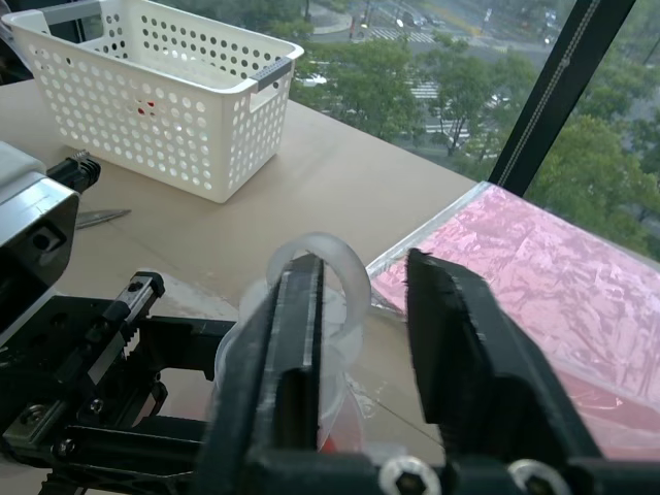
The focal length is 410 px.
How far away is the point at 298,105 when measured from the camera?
0.560 m

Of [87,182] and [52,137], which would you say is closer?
[87,182]

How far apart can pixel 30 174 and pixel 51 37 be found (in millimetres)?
339

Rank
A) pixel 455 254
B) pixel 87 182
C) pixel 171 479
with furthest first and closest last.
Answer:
pixel 455 254 → pixel 87 182 → pixel 171 479

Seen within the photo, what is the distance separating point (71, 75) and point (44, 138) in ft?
0.355

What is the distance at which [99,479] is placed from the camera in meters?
0.109

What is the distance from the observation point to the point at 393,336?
319 millimetres

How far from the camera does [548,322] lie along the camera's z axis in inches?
12.54

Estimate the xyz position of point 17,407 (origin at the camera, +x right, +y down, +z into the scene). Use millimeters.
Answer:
(-84, 44, 110)

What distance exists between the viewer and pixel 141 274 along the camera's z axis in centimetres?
16.9

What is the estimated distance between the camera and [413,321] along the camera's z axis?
93mm

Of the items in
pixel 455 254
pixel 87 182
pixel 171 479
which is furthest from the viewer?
pixel 455 254

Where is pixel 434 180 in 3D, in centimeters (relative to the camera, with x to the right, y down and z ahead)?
(12.8, -7.7, 47.1)

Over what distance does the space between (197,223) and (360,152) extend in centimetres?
22.4

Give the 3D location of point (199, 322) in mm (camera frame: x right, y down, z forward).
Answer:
(-49, 29, 160)

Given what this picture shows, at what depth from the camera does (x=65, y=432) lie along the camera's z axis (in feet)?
0.361

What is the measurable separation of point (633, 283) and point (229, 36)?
1.540 feet

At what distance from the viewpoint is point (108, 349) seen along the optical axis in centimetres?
13.1

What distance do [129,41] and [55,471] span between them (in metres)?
0.523

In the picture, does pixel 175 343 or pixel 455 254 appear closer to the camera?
pixel 175 343

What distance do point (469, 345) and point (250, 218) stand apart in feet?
1.095

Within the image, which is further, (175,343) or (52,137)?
(52,137)

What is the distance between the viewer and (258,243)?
0.362 m
